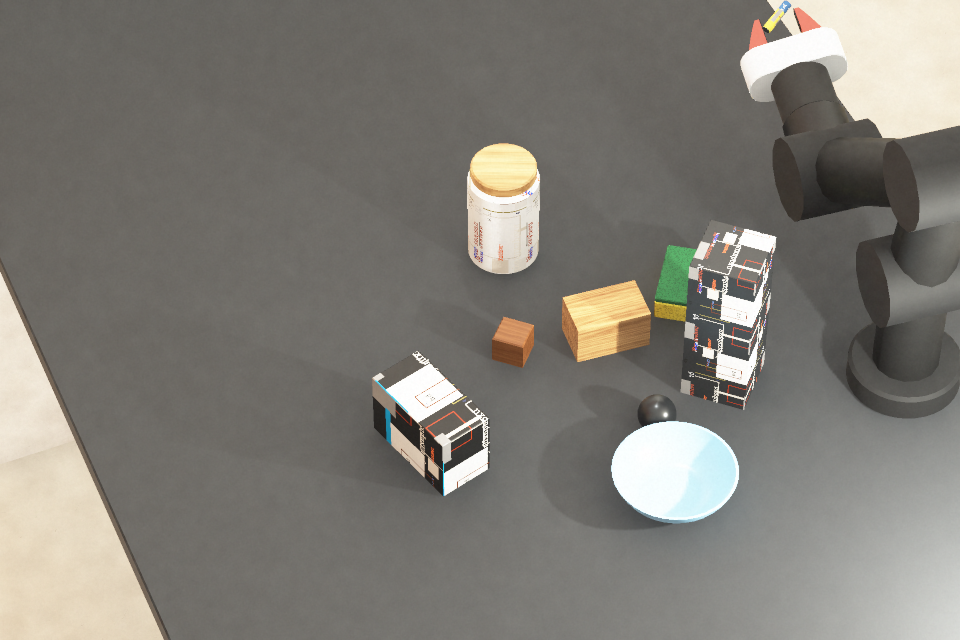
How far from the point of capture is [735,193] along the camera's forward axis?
3651 millimetres

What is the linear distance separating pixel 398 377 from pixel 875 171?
21.79 inches

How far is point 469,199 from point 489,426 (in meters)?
0.313

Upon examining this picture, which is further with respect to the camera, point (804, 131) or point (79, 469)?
point (79, 469)

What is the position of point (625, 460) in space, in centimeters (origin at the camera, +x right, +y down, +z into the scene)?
(15.6, 15.1, 334.7)

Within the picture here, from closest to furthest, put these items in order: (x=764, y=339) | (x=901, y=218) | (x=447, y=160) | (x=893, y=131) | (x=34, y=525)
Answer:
(x=901, y=218), (x=764, y=339), (x=447, y=160), (x=34, y=525), (x=893, y=131)

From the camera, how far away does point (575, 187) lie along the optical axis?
3.659 meters

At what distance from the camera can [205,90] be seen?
12.373 ft

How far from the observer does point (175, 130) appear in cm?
372.5

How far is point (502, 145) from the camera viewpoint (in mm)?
3506

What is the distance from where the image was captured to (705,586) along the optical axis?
326.3 centimetres

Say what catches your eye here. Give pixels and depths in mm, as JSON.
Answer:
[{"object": "block", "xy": [606, 321], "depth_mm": 3446}, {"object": "box", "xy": [727, 314], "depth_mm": 3324}]

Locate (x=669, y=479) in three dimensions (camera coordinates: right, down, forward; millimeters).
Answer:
(204, 172, 3355)

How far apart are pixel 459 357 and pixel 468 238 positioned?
15.9cm

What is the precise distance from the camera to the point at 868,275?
3.330 metres

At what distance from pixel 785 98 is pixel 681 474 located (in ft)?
1.520

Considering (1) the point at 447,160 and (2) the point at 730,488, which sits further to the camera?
(1) the point at 447,160

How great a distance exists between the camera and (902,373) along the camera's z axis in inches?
133.80
